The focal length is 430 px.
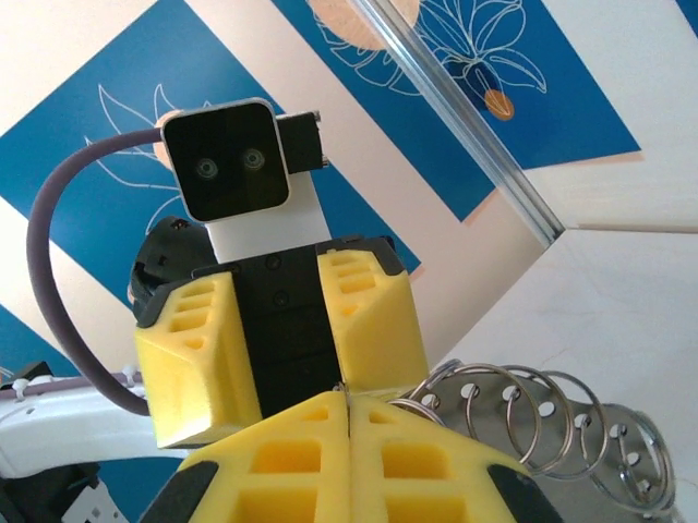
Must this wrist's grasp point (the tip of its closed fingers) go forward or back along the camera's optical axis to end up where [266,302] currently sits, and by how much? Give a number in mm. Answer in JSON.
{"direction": "forward", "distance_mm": 75}

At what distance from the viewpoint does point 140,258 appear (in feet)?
0.784

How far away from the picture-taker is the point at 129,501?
72.9 centimetres

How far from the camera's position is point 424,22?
682 millimetres

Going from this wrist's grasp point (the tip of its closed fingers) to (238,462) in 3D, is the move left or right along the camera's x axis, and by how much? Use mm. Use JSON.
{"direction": "left", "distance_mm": 18}

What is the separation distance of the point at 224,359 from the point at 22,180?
730mm

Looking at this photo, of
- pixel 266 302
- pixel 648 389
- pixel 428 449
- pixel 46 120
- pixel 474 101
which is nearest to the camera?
pixel 428 449

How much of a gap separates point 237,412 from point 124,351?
0.697 meters

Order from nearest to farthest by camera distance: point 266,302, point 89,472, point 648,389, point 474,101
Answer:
point 266,302 → point 89,472 → point 648,389 → point 474,101

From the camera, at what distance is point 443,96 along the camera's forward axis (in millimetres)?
750

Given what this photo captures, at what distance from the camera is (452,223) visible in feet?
2.641

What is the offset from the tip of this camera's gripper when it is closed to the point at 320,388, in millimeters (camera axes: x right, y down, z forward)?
(-12, 17, 76)

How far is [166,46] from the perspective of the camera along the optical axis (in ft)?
2.205

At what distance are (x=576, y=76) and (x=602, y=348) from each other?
0.342m

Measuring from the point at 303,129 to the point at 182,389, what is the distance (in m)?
0.109

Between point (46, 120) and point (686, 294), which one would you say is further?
point (46, 120)

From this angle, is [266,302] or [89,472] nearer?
[266,302]

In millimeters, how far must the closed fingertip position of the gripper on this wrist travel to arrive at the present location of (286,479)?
35

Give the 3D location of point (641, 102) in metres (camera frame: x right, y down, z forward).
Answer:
(0.344, -0.185, 0.495)

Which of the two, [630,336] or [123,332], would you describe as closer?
[630,336]

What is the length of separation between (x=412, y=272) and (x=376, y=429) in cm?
73.5

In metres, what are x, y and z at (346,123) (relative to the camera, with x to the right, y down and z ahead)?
(-0.001, -0.240, 0.745)

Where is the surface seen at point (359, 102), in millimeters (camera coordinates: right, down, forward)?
(22, -277, 745)

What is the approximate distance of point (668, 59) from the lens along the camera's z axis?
436mm

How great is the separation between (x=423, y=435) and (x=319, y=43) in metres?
0.764

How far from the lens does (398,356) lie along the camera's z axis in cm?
10.9

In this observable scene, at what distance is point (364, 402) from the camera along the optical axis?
0.085m
